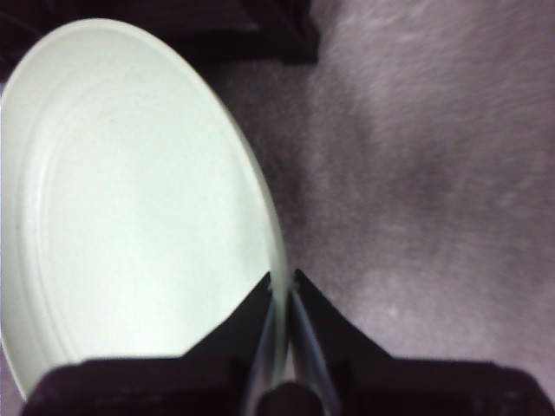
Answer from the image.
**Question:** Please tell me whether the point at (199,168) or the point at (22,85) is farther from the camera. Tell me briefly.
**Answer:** The point at (22,85), I'd say.

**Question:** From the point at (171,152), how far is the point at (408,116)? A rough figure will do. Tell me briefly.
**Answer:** Around 0.10 m, point to point.

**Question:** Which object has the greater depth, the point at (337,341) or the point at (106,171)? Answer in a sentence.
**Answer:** The farther one is the point at (106,171).

